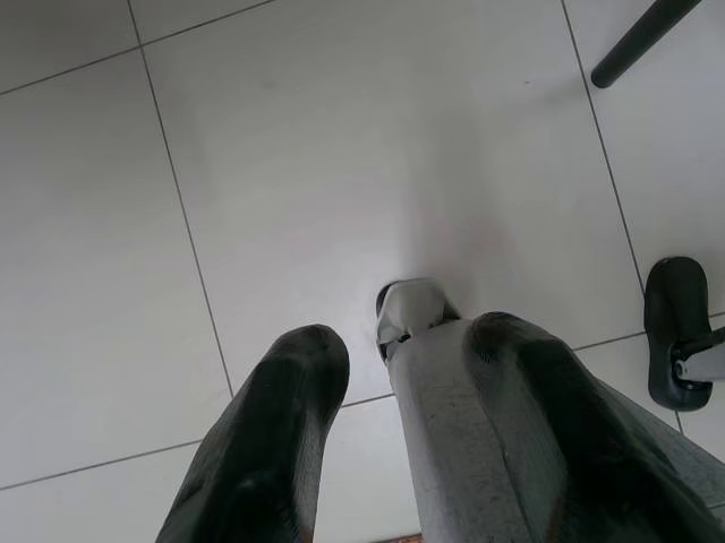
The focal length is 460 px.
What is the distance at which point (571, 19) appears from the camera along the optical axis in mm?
590

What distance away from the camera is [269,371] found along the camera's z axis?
0.245ft

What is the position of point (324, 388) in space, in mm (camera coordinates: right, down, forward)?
(-8, 21, 84)

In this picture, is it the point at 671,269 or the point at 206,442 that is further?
the point at 671,269

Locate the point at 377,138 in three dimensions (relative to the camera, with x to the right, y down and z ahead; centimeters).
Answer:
(1.1, -17.8, 61.0)

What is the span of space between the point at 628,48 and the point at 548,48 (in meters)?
0.100

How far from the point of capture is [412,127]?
60.6 centimetres

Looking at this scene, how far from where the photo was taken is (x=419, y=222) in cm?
61.1

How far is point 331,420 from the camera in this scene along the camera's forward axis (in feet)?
0.312

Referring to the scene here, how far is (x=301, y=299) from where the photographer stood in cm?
62.5

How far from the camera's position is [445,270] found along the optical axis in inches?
24.01

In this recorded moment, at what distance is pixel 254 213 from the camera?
630mm

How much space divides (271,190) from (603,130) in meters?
0.443

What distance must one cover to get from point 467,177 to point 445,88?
11.9 cm

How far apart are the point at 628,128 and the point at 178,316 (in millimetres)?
654

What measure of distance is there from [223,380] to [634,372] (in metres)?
0.552

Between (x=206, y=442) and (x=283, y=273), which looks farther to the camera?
(x=283, y=273)

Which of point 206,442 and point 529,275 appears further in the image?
point 529,275

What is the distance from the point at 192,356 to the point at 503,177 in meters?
0.493

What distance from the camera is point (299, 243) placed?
624 mm

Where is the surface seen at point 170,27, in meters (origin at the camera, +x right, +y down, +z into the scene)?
(-0.280, -0.344, 0.639)
